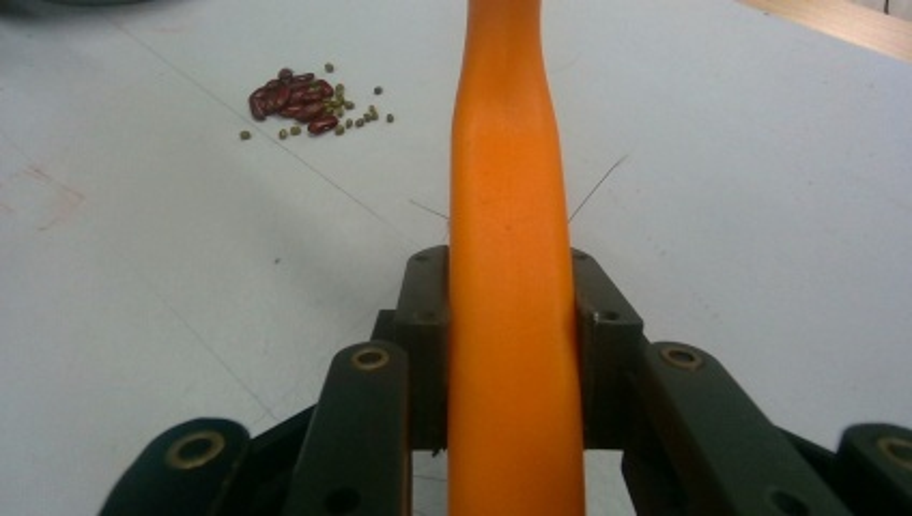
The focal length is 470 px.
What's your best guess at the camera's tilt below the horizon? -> 58 degrees
